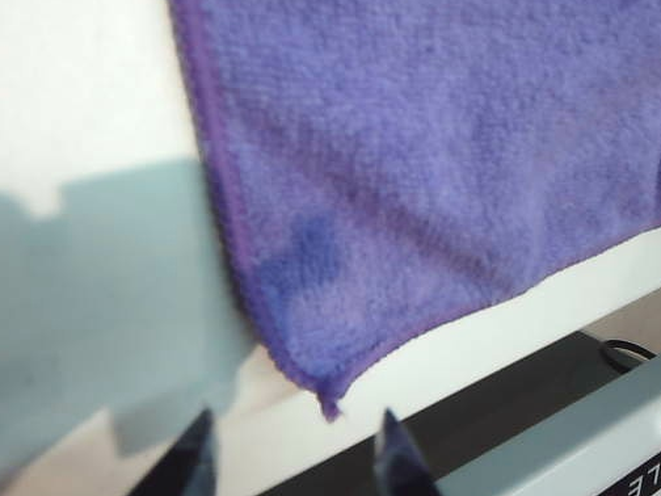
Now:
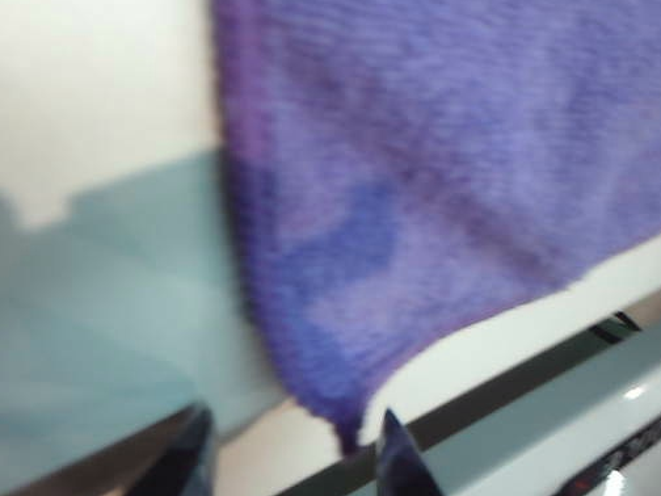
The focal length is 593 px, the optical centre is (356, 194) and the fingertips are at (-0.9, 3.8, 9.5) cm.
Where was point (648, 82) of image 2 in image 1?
[539, 113]
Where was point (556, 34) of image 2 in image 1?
[451, 84]
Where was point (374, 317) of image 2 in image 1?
[348, 315]
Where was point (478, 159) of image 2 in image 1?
[401, 178]
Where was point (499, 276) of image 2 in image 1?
[454, 281]
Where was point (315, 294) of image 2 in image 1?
[292, 292]
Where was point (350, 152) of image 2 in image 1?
[301, 178]
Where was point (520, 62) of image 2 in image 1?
[425, 106]
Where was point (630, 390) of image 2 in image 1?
[643, 416]
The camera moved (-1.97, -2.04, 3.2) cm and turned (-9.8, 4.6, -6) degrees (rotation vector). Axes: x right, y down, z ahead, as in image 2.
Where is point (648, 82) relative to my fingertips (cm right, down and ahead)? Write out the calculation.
Same point in image 1: (539, 113)
Lens distortion: small
Corrected for the turn = (539, 113) rotated by (9.8, -4.6, 6) degrees = (506, 27)
Shift in x = 506 - 648 = -142 px
Pixels from centre = 506 - 356 = 150 px
Depth = (focal length * move right - pixels from centre * move ahead) / shift = (593 * (-1.97) - 150 * 3.2) / (-142) = (-1168.21 - 480) / (-142) = -1648.21 / (-142) = 11.6 cm
Right of the camera = (x - centre x) * depth / focal length = (648 - 356) * 11.6 / 593 = 5.7 cm
Down from the camera = (y - centre y) * depth / focal length = (82 - 194) * 11.6 / 593 = -2.2 cm
Offset = (right, down, depth) - fingertips = (5.7, -2.2, 11.6) - (-0.9, 3.8, 9.5) = (6.6, -6.0, 2.1) cm
Between the fingers? no
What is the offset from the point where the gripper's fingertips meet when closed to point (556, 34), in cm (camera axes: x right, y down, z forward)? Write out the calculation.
Same point in image 1: (451, 84)
Lens distortion: small
Corrected for the turn = (451, 84) rotated by (9.8, -4.6, 6) degrees = (423, -15)
Shift in x = 423 - 556 = -133 px
Pixels from centre = 423 - 356 = 67 px
Depth = (focal length * move right - pixels from centre * move ahead) / shift = (593 * (-1.97) - 67 * 3.2) / (-133) = (-1168.21 - 214.4) / (-133) = -1382.61 / (-133) = 10.4 cm
Right of the camera = (x - centre x) * depth / focal length = (556 - 356) * 10.4 / 593 = 3.5 cm
Down from the camera = (y - centre y) * depth / focal length = (34 - 194) * 10.4 / 593 = -2.8 cm
Offset = (right, down, depth) - fingertips = (3.5, -2.8, 10.4) - (-0.9, 3.8, 9.5) = (4.4, -6.6, 0.9) cm
Between the fingers? no
